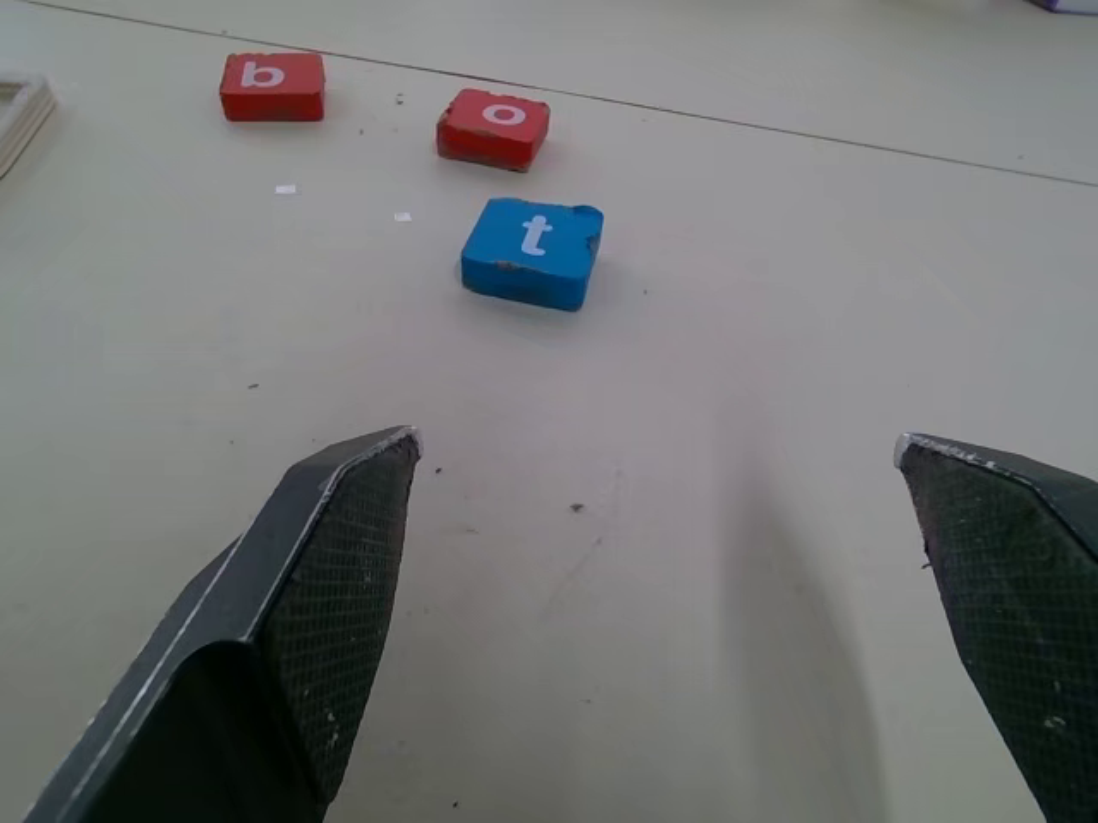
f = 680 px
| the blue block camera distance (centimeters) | 16.1 |
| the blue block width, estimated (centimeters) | 3.0 |
